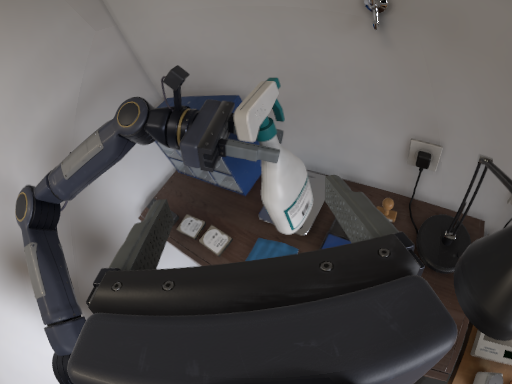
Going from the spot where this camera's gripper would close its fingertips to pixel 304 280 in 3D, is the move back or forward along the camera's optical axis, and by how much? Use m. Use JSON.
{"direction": "back", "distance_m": 0.098}

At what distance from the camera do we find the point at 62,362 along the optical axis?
0.792 feet

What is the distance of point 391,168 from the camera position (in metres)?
0.583

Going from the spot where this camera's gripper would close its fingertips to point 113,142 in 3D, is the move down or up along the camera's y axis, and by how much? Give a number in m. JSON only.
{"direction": "up", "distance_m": 0.083}

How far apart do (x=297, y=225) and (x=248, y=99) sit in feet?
0.822

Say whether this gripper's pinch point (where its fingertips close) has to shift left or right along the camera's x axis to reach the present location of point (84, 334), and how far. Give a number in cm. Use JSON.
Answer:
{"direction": "left", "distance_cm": 4.5}

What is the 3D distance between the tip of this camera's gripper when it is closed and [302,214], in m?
0.286

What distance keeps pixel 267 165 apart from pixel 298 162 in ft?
0.217

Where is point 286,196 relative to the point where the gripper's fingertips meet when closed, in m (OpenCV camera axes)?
(0.054, 0.002, 0.208)

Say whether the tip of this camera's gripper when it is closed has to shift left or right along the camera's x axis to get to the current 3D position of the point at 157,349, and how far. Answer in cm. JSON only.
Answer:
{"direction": "left", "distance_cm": 1.8}

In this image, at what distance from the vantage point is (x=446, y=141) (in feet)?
1.343

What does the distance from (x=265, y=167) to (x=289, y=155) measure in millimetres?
42

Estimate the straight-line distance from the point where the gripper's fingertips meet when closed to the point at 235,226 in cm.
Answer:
60.1

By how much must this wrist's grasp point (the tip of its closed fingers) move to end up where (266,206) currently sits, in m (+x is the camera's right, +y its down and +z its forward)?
(0.024, 0.018, 0.226)

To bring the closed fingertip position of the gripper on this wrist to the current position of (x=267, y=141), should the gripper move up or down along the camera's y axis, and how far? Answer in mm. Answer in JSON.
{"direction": "up", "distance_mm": 74}

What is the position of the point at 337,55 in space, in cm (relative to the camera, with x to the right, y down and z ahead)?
(17.2, -28.8, 42.3)

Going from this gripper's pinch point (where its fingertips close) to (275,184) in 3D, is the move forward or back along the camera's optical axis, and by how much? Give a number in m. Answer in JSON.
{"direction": "forward", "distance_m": 0.194}

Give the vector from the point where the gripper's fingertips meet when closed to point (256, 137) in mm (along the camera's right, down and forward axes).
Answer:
(7, -74, 128)

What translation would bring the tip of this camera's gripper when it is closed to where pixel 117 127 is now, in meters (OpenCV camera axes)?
(-0.207, -0.105, 0.150)

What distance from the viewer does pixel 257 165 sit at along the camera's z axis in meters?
0.823
